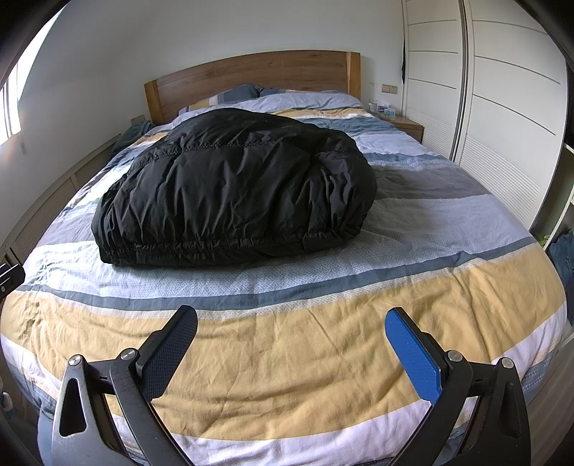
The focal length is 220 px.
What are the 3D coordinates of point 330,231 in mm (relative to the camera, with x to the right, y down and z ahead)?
(48, -16, 272)

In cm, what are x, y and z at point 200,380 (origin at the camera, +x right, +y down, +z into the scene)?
(-9.7, 14.5, 18.7)

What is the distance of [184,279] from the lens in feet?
0.93

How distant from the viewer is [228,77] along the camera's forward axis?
1321mm

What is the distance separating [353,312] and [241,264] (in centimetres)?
15.9

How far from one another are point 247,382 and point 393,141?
0.88 meters

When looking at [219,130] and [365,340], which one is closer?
[365,340]

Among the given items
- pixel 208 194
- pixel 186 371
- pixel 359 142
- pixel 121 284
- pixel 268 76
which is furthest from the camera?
pixel 268 76

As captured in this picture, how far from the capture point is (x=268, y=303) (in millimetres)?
255

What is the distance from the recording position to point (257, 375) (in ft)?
0.64

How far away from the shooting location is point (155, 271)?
0.29 m

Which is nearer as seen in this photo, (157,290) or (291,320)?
(291,320)

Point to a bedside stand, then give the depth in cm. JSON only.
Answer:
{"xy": [409, 125], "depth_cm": 142.8}

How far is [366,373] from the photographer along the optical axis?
0.19 m

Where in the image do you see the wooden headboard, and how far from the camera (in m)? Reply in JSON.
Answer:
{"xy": [251, 75], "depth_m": 1.339}

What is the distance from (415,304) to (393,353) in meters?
0.08

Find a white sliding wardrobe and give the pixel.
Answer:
[502, 107]

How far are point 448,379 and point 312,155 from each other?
1.001ft

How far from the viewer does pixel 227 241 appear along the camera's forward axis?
26.2 cm

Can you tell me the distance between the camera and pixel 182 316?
0.290ft
